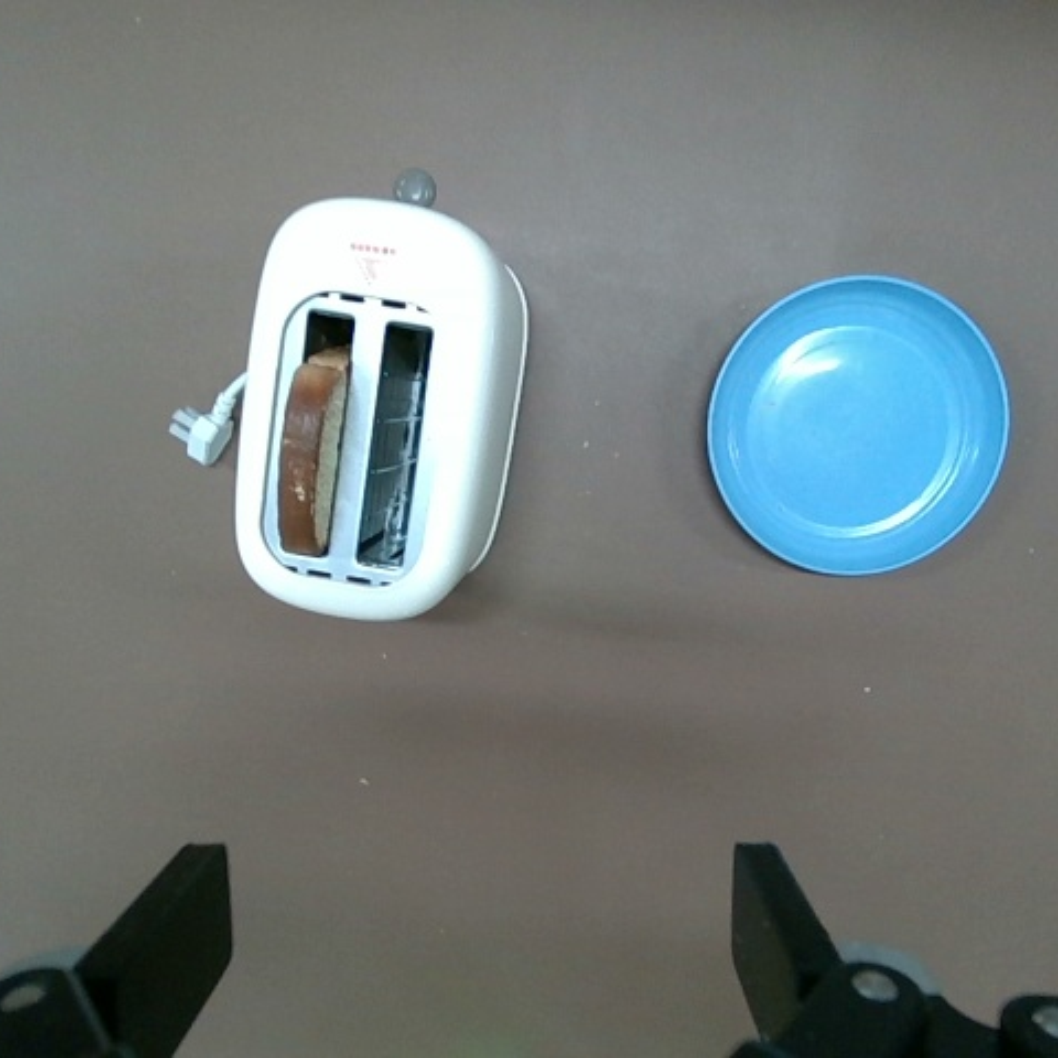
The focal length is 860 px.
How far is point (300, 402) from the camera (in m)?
0.415
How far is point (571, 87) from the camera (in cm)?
57.1
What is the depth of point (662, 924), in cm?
65.8
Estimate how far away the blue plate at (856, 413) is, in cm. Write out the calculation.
Actual span ≈ 19.8 cm
Edge pixels: (708, 425), (1008, 425)
Span in the image = 1008 − 708 = 300 px
Depth = focal length × actual span ÷ span in the image = 860 × 19.8 ÷ 300 = 56.8 cm
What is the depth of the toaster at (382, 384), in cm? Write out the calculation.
Actual span ≈ 22.2 cm
Edge pixels: (352, 618), (407, 200)
Span in the image = √((407 − 352)² + (618 − 200)²) = 422 px
Depth = focal length × actual span ÷ span in the image = 860 × 22.2 ÷ 422 = 45.2 cm
